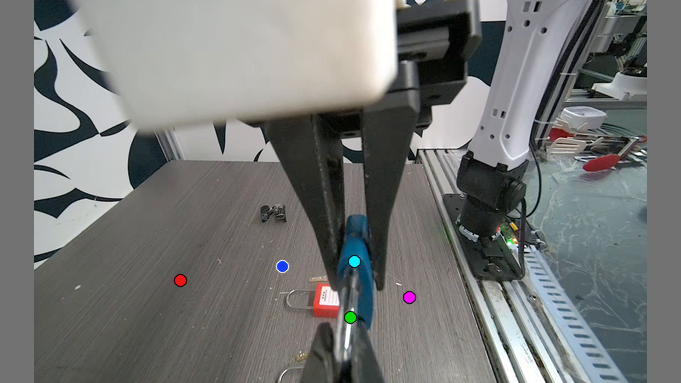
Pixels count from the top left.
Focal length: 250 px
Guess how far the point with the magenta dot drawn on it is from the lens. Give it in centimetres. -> 36.8
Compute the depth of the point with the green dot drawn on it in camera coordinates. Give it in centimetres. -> 8.3
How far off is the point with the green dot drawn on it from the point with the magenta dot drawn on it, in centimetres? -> 32.0
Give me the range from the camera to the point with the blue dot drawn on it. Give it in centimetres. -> 41.5
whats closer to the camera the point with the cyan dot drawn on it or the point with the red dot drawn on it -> point with the cyan dot drawn on it
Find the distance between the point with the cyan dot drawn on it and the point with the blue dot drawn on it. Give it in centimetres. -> 34.2
